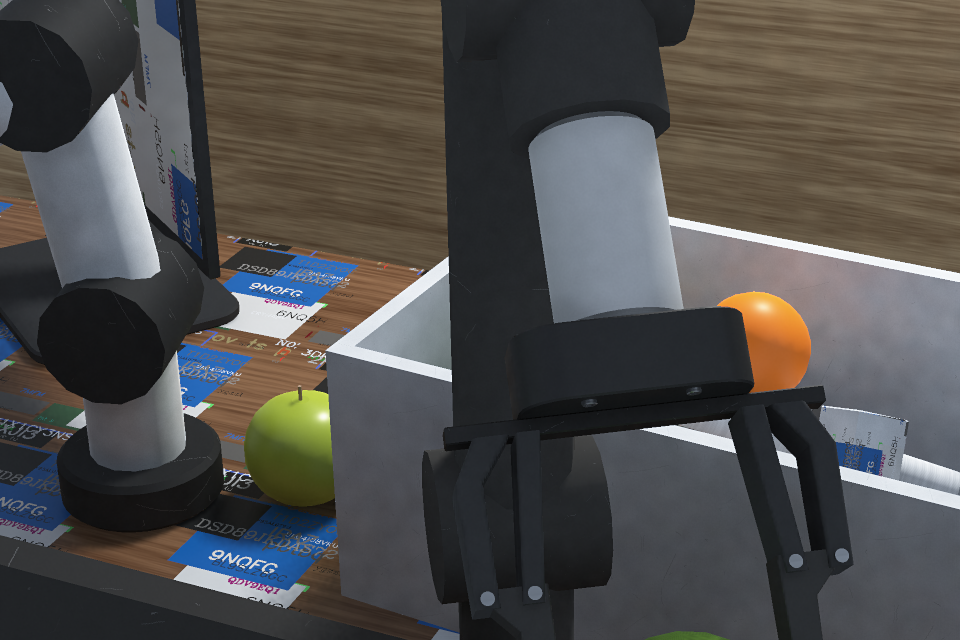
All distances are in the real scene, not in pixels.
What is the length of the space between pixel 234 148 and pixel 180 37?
809 millimetres

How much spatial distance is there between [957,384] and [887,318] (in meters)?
0.06

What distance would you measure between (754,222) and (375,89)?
0.41 m

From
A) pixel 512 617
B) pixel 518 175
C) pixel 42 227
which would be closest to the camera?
pixel 512 617

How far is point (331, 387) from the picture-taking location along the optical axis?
109.9 centimetres

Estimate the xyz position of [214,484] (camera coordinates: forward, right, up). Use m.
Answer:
(1.256, -0.175, -0.109)

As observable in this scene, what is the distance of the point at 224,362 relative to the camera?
144.1 centimetres

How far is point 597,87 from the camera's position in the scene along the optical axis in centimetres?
62.7

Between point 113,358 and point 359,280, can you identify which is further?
point 359,280

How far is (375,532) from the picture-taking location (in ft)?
3.71

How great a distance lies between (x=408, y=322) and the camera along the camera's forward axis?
3.759ft

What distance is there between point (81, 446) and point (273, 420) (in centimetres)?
13.9

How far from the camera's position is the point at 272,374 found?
1422 millimetres

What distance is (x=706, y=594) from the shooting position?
1.03m

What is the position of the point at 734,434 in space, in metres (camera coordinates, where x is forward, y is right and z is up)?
(0.632, 0.085, -0.038)

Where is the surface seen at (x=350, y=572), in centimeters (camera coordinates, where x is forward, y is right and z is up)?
(115.5, -7.9, -15.3)

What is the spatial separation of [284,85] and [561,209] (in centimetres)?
136.7

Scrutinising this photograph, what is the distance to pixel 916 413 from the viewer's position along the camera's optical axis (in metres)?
1.20

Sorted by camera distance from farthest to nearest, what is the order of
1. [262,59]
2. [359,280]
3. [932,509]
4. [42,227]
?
[262,59] > [42,227] > [359,280] > [932,509]

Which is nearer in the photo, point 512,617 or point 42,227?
point 512,617

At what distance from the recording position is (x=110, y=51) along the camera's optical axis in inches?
44.67

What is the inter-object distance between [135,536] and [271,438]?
0.361 feet
